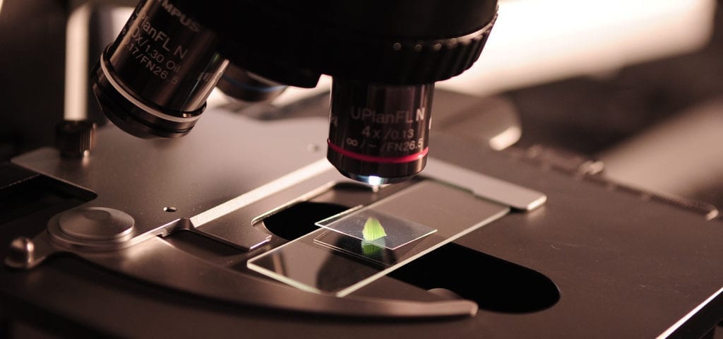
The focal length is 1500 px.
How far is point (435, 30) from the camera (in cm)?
37.3
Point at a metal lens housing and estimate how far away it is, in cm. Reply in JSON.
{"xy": [379, 130], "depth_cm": 39.7}
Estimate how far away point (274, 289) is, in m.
0.411
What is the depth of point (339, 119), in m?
0.403
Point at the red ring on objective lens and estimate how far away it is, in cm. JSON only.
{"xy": [378, 158], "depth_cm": 40.1}
